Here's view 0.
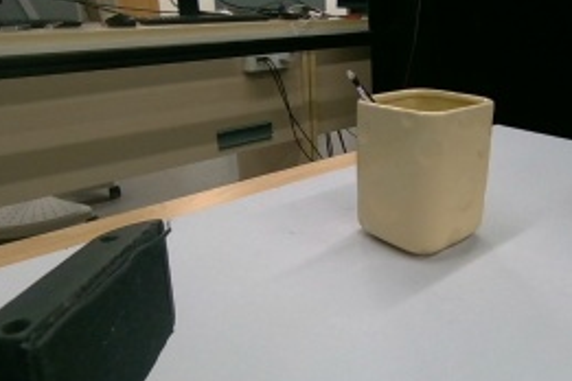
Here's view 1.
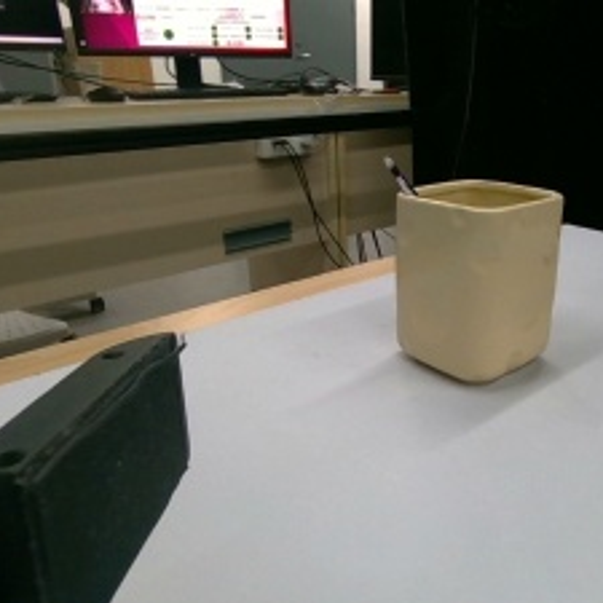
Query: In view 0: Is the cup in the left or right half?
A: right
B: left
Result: A
